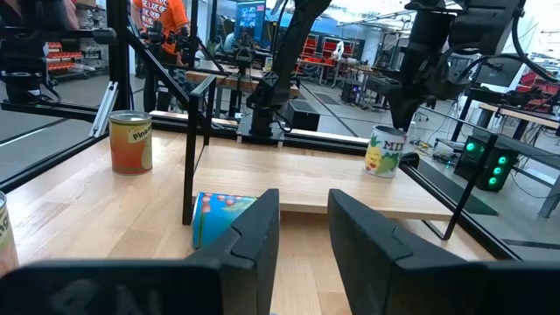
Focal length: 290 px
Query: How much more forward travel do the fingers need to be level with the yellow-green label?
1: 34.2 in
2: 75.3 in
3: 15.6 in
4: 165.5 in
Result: 3
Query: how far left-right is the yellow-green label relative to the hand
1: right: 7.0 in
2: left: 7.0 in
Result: 1
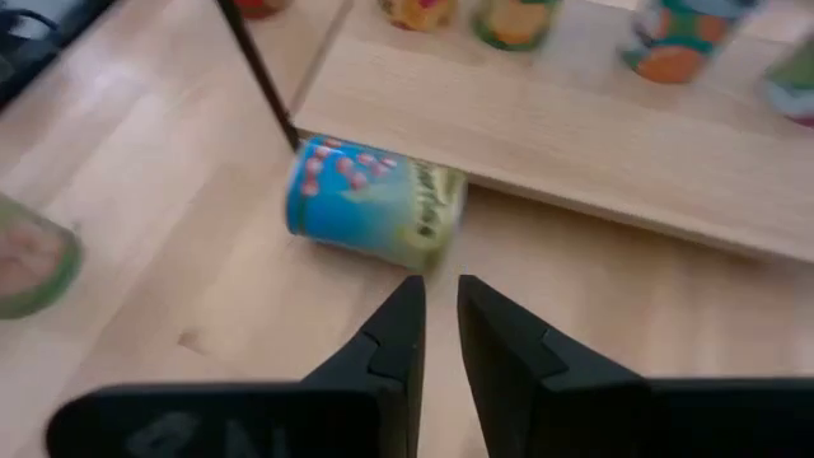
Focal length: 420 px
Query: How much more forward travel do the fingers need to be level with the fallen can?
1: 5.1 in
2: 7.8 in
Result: 1
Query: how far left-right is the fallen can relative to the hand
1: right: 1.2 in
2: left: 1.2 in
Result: 2
